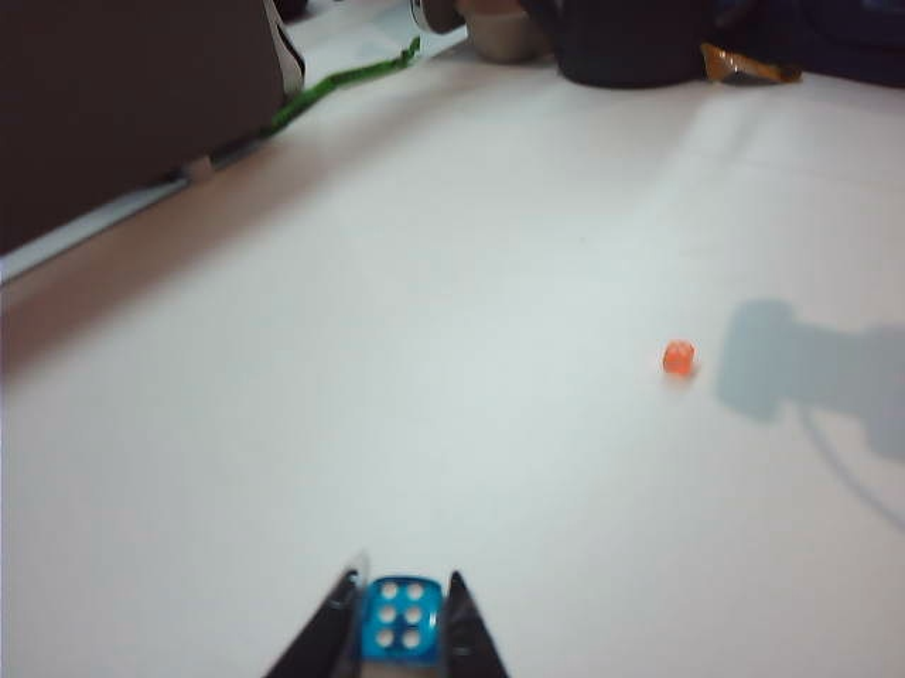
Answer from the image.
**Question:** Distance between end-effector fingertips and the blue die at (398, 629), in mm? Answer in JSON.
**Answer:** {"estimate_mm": 5}

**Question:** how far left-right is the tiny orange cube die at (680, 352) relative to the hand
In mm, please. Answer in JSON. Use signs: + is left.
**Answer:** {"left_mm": -109}

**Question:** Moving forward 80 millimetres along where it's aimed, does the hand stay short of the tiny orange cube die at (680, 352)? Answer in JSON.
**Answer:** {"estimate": true}

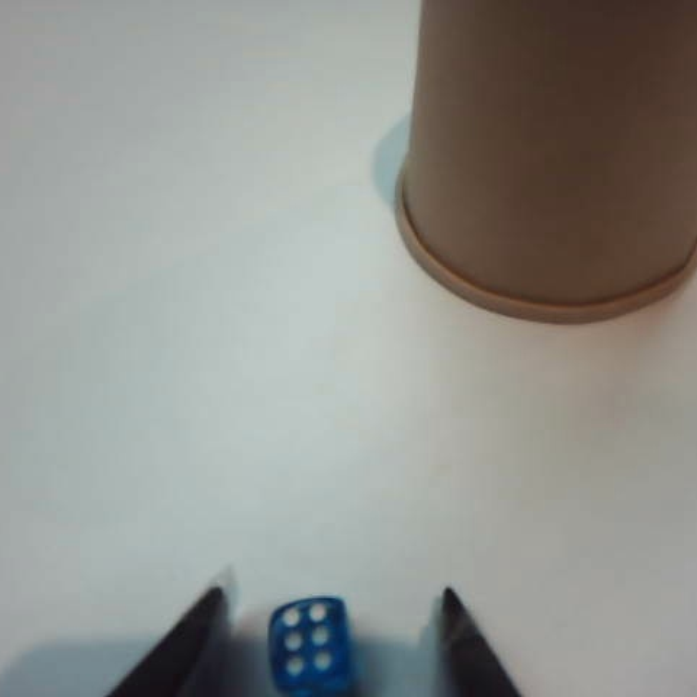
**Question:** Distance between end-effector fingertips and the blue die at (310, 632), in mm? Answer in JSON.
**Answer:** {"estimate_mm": 4}

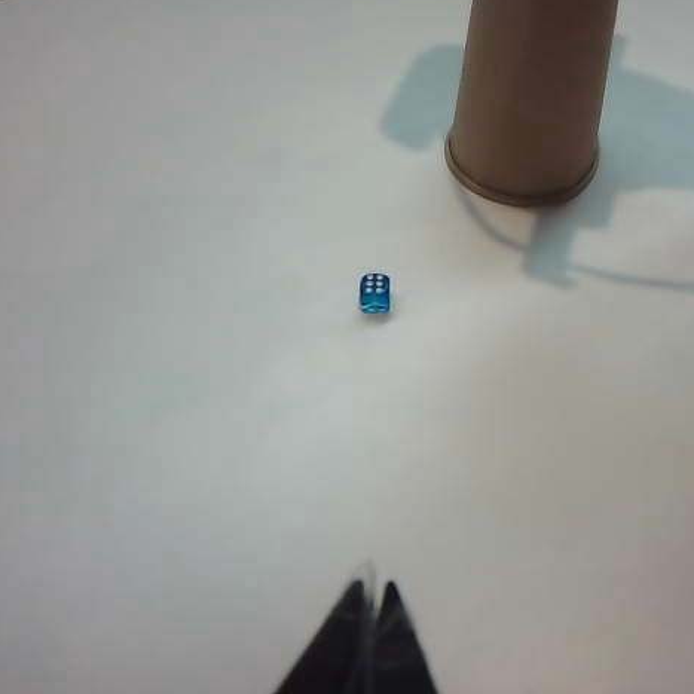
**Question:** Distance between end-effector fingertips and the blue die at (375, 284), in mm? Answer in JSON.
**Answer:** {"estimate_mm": 178}

